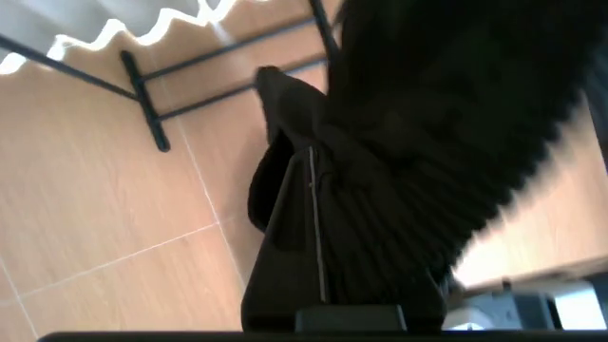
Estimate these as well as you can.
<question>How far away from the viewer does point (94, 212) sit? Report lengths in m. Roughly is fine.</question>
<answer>1.2</answer>
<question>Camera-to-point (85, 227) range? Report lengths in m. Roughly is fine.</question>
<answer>1.2</answer>
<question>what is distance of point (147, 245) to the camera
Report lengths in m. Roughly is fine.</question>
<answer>1.3</answer>
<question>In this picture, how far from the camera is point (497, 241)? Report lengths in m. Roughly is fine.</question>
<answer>1.3</answer>
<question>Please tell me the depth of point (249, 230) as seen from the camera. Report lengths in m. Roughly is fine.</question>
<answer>1.3</answer>
